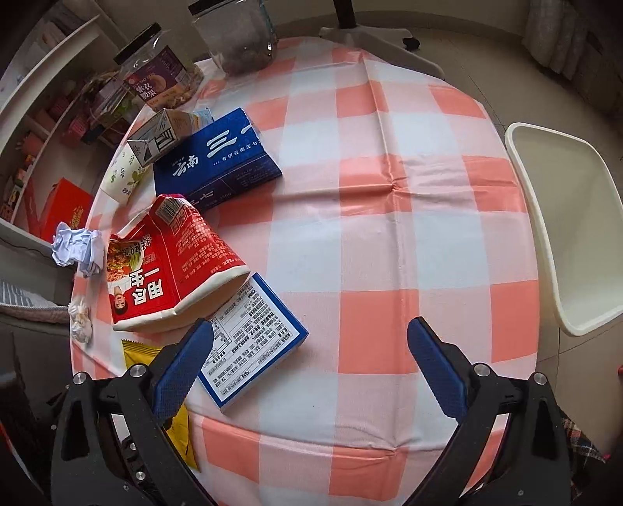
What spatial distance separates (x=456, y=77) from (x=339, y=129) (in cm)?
70.6

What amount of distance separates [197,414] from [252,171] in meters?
0.21

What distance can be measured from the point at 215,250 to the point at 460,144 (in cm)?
22.2

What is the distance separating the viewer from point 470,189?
0.515 feet

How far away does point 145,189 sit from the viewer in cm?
25.8

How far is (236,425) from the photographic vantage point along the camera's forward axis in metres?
0.15

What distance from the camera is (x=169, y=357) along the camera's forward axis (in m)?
0.07

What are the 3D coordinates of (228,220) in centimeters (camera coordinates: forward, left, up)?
(20.4, 7.4, 3.0)

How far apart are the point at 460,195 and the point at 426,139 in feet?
0.20

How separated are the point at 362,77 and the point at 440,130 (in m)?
0.12

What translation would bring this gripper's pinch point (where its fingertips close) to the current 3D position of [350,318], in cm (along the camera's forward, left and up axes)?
(2.6, -2.5, -0.7)

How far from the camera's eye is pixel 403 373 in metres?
0.14

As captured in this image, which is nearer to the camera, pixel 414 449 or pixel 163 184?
pixel 414 449

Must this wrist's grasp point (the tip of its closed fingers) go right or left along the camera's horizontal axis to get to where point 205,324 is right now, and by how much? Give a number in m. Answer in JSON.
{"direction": "left", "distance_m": 0.051}

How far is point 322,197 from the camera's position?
18.6 centimetres

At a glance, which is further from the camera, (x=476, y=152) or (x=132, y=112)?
(x=132, y=112)

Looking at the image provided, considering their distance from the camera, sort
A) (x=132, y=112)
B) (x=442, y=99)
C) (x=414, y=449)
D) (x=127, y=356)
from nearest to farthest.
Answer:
1. (x=414, y=449)
2. (x=127, y=356)
3. (x=442, y=99)
4. (x=132, y=112)

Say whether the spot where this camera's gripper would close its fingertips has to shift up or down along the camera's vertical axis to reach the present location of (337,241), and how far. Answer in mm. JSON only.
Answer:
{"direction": "up", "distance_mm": 46}

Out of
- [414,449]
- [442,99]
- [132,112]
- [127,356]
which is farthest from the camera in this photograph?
[132,112]

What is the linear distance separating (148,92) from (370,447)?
1.758ft

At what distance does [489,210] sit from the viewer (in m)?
0.15

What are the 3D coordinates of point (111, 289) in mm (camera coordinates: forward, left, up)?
(156, 177, -31)

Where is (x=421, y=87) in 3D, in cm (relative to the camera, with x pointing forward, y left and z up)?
(19.8, -12.2, 18.6)

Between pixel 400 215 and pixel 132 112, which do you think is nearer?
pixel 400 215

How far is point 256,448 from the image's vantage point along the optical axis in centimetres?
13.8

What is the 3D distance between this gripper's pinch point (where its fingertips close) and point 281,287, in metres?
0.05

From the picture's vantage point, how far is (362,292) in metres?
0.16
